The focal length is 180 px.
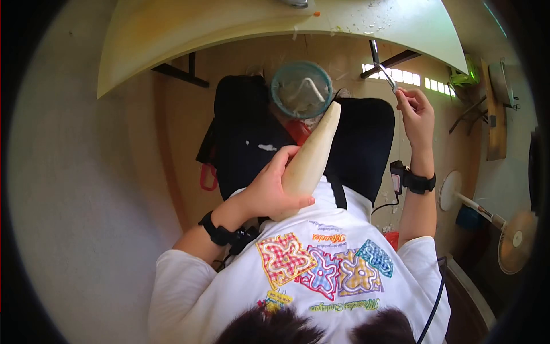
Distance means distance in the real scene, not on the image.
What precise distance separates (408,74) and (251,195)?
1.320 m

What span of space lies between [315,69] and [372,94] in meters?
0.495

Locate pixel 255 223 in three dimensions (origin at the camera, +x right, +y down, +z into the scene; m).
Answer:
(-0.038, 0.101, 0.339)

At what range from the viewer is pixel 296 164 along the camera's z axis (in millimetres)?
262

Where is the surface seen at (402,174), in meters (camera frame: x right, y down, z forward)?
(0.260, 0.004, 0.285)

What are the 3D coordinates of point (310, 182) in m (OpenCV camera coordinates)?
(0.054, 0.016, 0.259)

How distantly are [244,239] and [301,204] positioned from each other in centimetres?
13.3

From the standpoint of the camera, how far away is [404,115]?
238mm

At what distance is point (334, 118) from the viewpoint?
24.0 centimetres

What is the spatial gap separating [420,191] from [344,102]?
0.397 meters

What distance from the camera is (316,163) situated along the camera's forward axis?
251mm

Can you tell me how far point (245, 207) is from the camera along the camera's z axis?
26.6 centimetres

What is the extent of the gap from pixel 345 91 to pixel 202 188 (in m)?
1.057

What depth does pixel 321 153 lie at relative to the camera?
250mm

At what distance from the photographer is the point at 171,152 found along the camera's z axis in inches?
39.33

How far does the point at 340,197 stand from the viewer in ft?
1.126

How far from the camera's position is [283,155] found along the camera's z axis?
27.7 cm

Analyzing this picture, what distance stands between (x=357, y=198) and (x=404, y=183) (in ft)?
0.413
